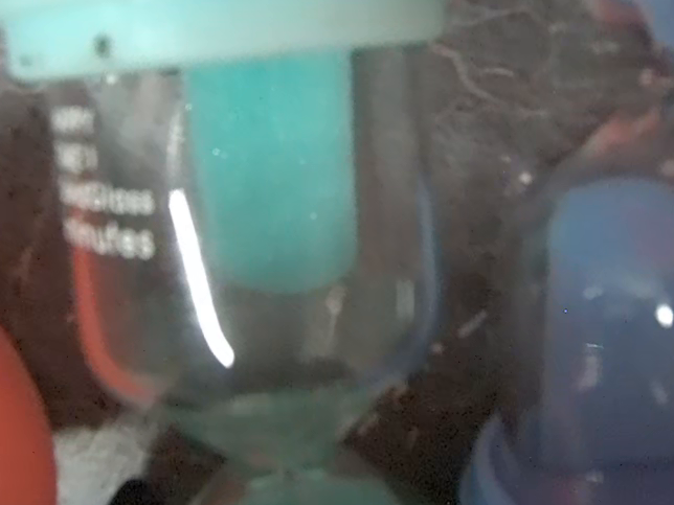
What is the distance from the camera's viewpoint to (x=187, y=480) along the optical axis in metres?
0.104

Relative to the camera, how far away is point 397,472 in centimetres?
10.3

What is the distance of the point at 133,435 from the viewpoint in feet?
0.335

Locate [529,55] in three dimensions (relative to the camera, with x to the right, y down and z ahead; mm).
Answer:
(25, -24, 88)

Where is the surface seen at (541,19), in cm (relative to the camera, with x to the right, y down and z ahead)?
(2.6, -2.8, 8.7)

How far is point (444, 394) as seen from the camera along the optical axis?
100 mm

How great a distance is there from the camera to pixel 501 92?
89mm

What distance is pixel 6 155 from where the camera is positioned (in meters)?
0.091

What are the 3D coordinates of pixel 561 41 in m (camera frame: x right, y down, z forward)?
(0.029, -0.026, 0.088)

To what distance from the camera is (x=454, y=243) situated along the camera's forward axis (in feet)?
0.311

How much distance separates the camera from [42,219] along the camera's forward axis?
9.4 centimetres

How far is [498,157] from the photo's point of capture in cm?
9.2
